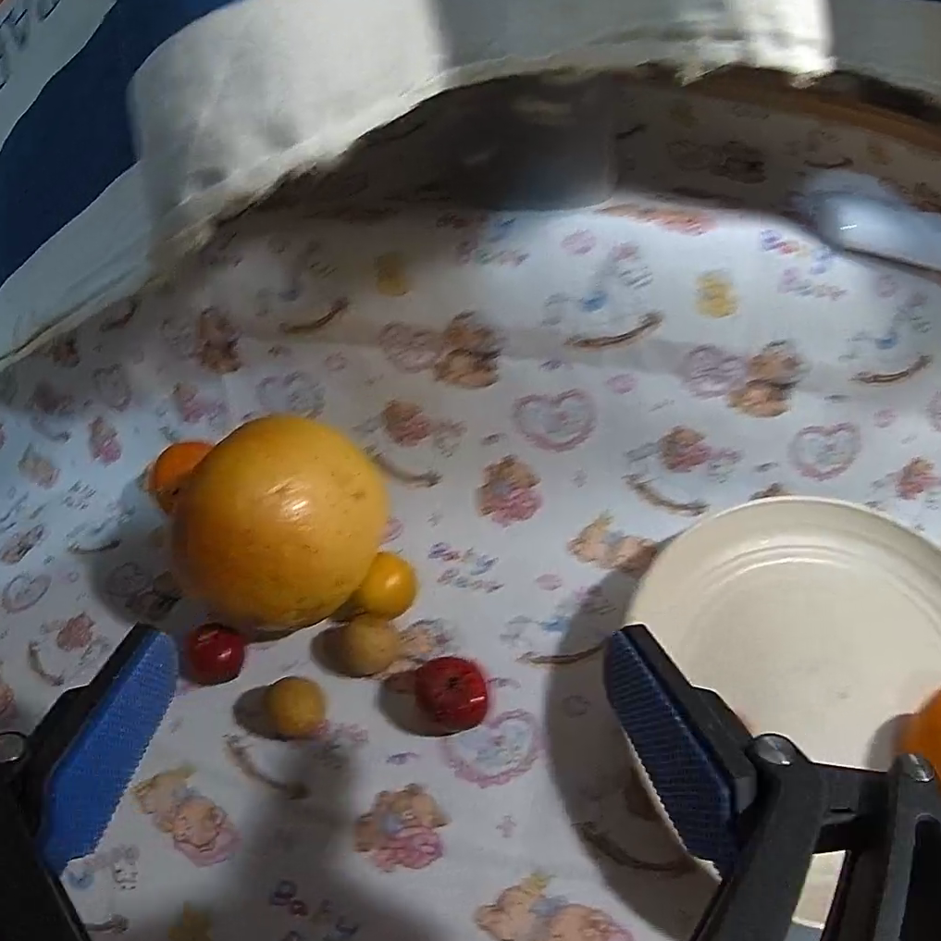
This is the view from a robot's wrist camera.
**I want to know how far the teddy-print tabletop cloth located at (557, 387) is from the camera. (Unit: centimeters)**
approx. 24.0 centimeters

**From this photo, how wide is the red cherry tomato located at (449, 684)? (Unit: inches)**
approx. 1.0 inches

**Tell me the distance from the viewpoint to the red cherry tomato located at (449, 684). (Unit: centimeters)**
approx. 18.6 centimeters

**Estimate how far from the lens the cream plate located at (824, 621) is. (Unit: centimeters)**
approx. 18.3 centimeters

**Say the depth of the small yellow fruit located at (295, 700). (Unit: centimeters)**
approx. 19.0 centimeters

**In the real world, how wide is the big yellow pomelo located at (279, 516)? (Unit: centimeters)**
approx. 7.3 centimeters

